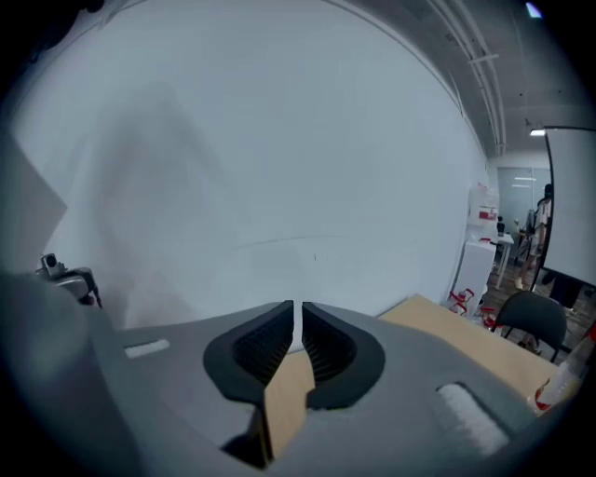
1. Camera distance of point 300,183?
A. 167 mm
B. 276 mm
B.
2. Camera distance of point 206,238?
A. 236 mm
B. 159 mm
A.
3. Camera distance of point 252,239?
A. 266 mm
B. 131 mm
A.
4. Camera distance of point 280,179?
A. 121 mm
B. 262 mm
B.
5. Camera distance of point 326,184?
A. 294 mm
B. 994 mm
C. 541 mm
A.
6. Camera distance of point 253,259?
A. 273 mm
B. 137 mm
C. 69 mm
A.
